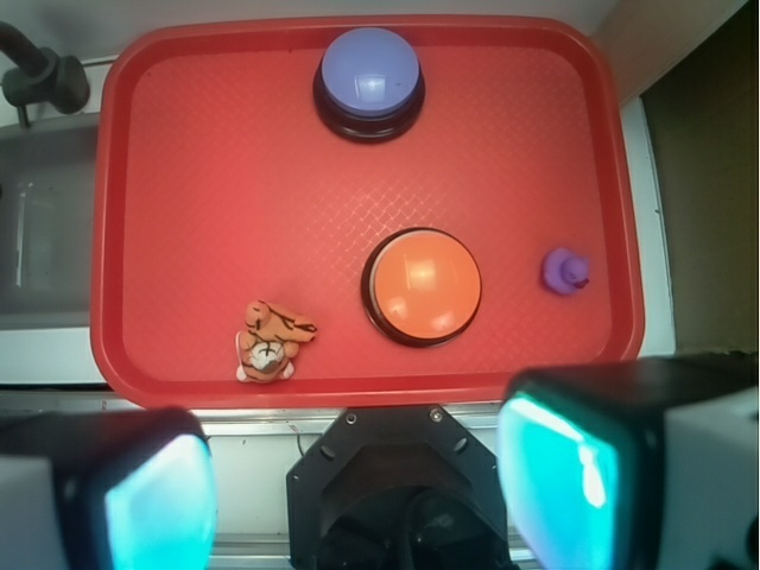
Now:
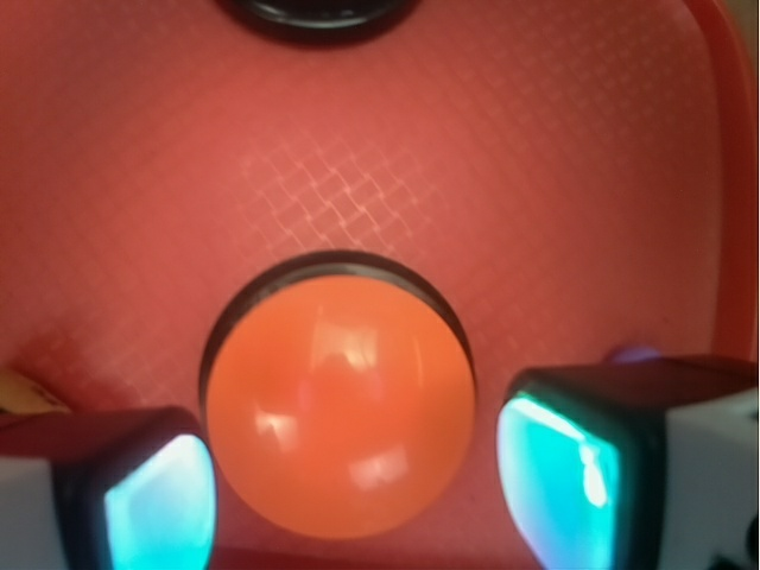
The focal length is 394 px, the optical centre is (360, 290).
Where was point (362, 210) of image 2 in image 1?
[415, 210]
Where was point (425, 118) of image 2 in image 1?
[434, 164]
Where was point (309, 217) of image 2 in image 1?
[392, 218]
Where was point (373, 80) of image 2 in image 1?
[408, 152]
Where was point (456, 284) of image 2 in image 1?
[463, 235]
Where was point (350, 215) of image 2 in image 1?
[410, 213]
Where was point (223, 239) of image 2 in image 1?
[356, 234]
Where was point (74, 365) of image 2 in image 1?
[299, 301]
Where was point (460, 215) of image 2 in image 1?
[459, 204]
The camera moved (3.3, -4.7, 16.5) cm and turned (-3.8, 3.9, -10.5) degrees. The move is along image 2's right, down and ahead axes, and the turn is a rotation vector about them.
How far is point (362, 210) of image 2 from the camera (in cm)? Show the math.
In image 1: (415, 210)
Lens distortion: small
Corrected for the turn = (415, 210) rotated by (3.8, -3.9, 10.5) degrees = (405, 192)
Parallax in x = 405 − 362 = 43 px
Pixels from centre = 405 − 360 = 45 px
Depth = (focal length × move right − pixels from centre × move ahead) / parallax = (394 × 3.3 − 45 × 16.5) / 43 = (1300.2 − 742.5) / 43 = 557.7 / 43 = 13.0 cm
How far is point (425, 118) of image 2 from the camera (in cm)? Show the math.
In image 1: (434, 164)
Lens distortion: small
Corrected for the turn = (434, 164) rotated by (3.8, -3.9, 10.5) degrees = (432, 150)
Parallax in y = 150 − 118 = 32 px
Pixels from centre = 150 − 290 = -140 px
Depth = (focal length × move down − pixels from centre × move ahead) / parallax = (394 × (-4.7) − (-140) × 16.5) / 32 = (-1851.8 − (-2310)) / 32 = 458.2 / 32 = 14.3 cm
